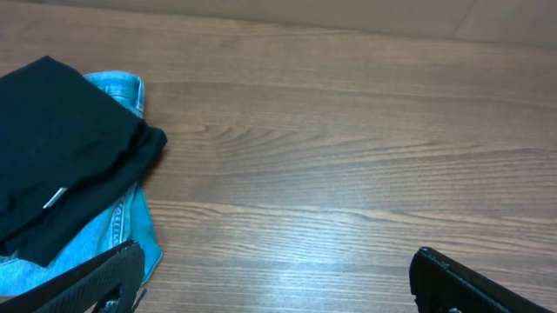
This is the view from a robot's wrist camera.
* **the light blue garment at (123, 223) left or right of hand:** left
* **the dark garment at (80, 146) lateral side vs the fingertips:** left
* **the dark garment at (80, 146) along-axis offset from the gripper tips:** 0.22 meters
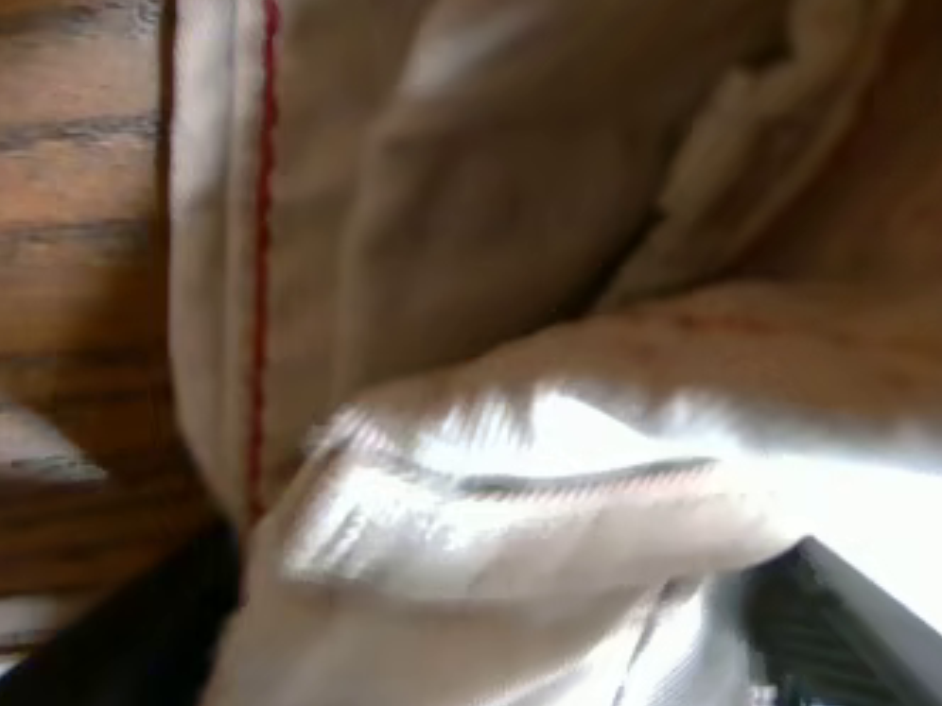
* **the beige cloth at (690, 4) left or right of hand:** right
